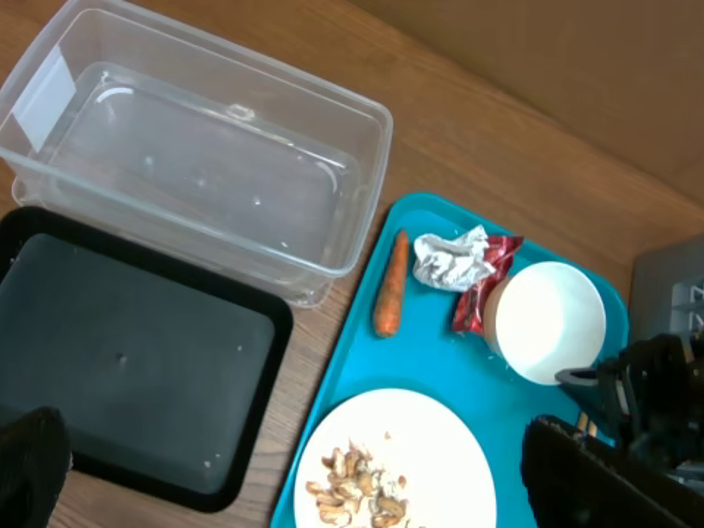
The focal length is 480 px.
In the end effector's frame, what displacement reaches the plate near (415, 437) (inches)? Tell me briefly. About 4.4 inches right, 10.8 inches down and 10.4 inches forward.
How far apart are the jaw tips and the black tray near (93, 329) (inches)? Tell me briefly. I'd put it at 14.9 inches.
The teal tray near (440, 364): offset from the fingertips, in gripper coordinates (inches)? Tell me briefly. You'd move 5.8 inches right, 9.2 inches down and 12.8 inches forward.
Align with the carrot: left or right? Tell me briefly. For the carrot, it's right.
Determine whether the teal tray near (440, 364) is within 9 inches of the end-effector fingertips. no
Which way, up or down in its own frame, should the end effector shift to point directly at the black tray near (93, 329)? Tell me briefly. The gripper should go down.
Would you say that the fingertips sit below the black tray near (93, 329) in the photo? Yes.
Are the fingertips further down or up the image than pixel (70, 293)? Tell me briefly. The fingertips are further down in the image.
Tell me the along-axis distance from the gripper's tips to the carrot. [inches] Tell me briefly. 14.4 inches forward.
